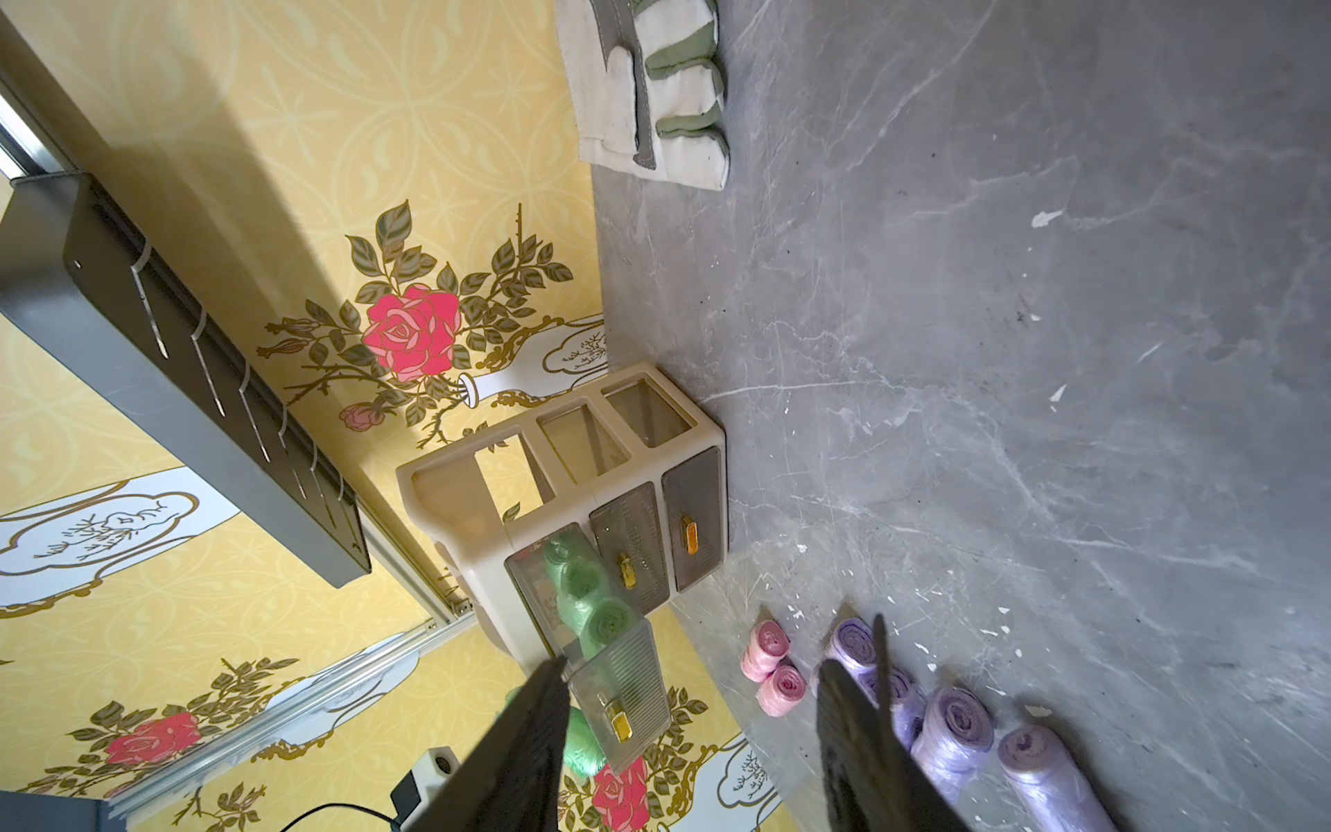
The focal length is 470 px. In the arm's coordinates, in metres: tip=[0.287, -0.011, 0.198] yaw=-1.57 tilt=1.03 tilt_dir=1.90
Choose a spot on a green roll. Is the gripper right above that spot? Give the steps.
Green roll: pixel (612, 616)
Spot straight below the gripper: (1137, 359)
Error right in the picture ≈ -0.133 m
Error up in the picture ≈ -0.234 m
Picture right, in the arm's axes = (cos(yaw), sin(yaw)) = (cos(-1.57), sin(-1.57)) = (0.001, -1.000)
Picture up, in the arm's axes = (-sin(yaw), cos(yaw)) = (1.000, 0.001)
Move = error right · picture right + error up · picture up = -0.133 · (0.001, -1.000) + (-0.234) · (1.000, 0.001) = (-0.234, 0.133) m
Goal = tip + move = (0.287, -0.011) + (-0.234, 0.133) = (0.053, 0.122) m
Distance to move = √((-0.234)² + 0.133²) = 0.269 m
Lined up (within 0.02 m)? 0.269 ≥ 0.02, so no
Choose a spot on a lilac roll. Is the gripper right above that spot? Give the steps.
Lilac roll: pixel (954, 743)
Spot straight below the gripper: (1137, 359)
Error right in the picture ≈ 0.047 m (as if seen from straight overhead; perspective puts the point's pixel left of the landing spot)
Error up in the picture ≈ -0.232 m
Picture right, in the arm's axes = (cos(yaw), sin(yaw)) = (cos(-1.57), sin(-1.57)) = (0.001, -1.000)
Picture up, in the arm's axes = (-sin(yaw), cos(yaw)) = (1.000, 0.001)
Move = error right · picture right + error up · picture up = 0.047 · (0.001, -1.000) + (-0.232) · (1.000, 0.001) = (-0.232, -0.047) m
Goal = tip + move = (0.287, -0.011) + (-0.232, -0.047) = (0.055, -0.058) m
Distance to move = √((-0.232)² + (-0.047)²) = 0.237 m
Lined up (within 0.02 m)? 0.237 ≥ 0.02, so no
